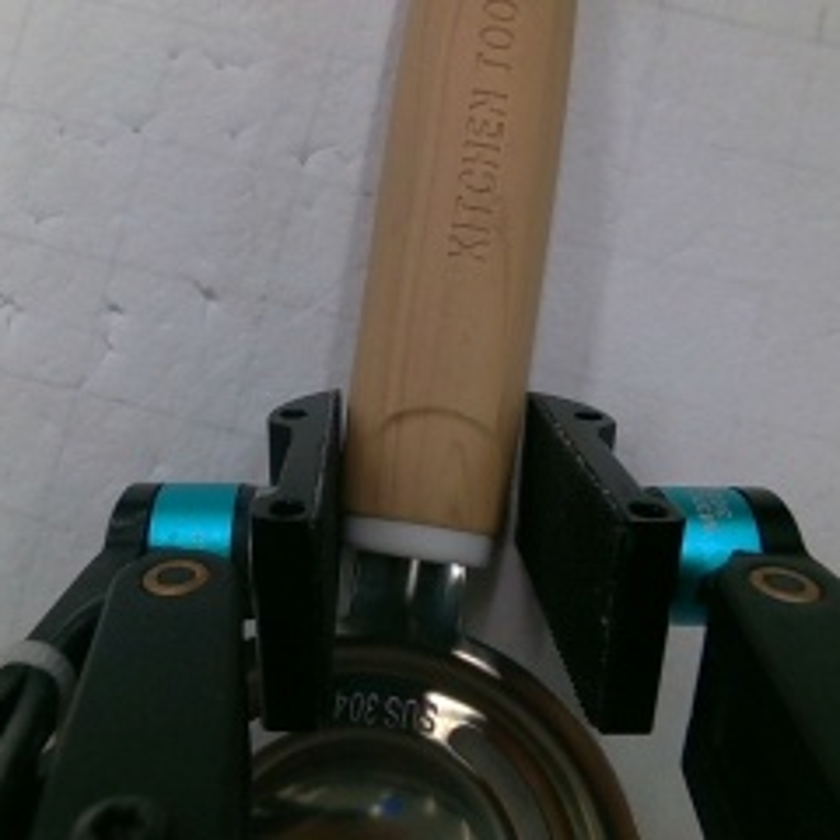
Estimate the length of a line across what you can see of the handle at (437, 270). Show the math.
Real size ~ 1.9 cm
Opposite edges: (370, 261), (540, 285)
Apparent size = sqrt((540 - 370)**2 + (285 - 261)**2) = 172 px
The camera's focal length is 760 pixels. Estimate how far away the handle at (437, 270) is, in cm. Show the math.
Distance from the camera = focal length * real size / apparent size = 760 * 1.9 / 172 = 8.4 cm
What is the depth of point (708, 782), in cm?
6.6
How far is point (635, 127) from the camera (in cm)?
11.3
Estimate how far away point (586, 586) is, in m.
0.07
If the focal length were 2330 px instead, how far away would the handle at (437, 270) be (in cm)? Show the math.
Distance from the camera = focal length * real size / apparent size = 2330 * 1.9 / 172 = 25.7 cm
